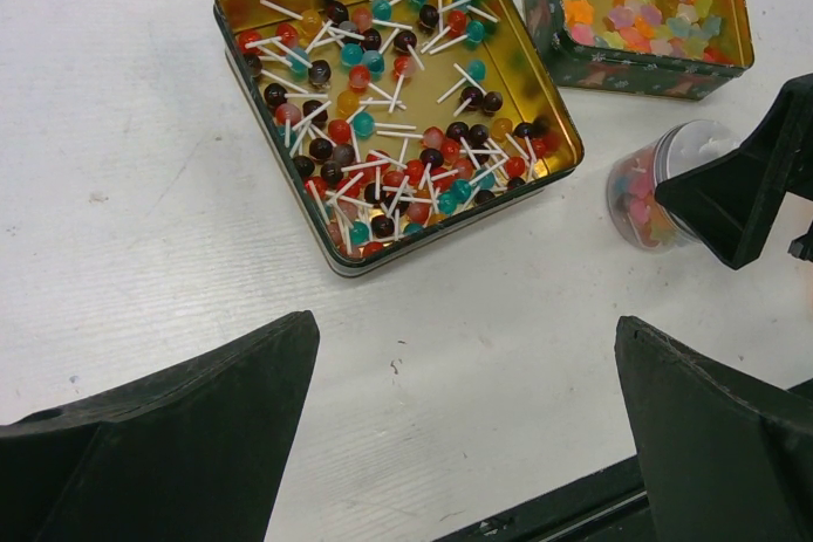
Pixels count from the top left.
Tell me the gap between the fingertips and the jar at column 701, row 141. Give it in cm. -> Roughly 26.1 cm.
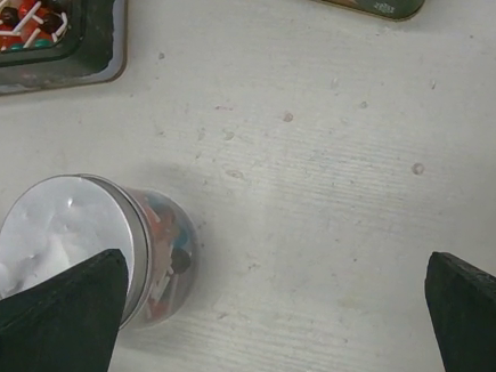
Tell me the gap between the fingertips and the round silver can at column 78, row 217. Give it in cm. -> Roughly 12.8 cm.
